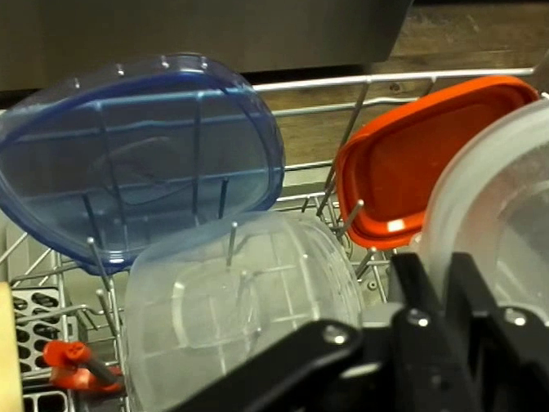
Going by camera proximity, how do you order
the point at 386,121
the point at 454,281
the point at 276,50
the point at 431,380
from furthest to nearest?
the point at 276,50 → the point at 386,121 → the point at 454,281 → the point at 431,380

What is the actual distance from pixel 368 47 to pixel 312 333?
3.497 feet

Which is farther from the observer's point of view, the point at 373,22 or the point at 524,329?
the point at 373,22

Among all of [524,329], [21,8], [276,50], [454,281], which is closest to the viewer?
[524,329]

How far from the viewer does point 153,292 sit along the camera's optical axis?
419 millimetres

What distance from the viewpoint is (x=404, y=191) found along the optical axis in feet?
1.575

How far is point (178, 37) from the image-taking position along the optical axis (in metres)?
1.023

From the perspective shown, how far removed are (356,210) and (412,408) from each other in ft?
1.181

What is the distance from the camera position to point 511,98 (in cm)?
41.9

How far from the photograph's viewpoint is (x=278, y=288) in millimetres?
401

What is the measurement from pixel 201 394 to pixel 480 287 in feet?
0.244

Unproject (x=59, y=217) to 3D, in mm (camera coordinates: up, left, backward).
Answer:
(-8, 136, -395)

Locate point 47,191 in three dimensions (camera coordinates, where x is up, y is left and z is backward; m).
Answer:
(0.008, 0.137, -0.379)

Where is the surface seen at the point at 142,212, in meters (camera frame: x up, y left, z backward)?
(-0.005, 0.089, -0.417)

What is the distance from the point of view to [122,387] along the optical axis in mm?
413

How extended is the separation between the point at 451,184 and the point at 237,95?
213 mm

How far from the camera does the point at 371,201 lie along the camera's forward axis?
0.473 meters

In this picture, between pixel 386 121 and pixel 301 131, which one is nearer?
pixel 386 121

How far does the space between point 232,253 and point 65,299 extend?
5.69 inches

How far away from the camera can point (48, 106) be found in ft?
1.114

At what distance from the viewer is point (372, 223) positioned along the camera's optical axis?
0.482m

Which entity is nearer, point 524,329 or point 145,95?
point 524,329

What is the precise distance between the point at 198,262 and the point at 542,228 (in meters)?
0.282
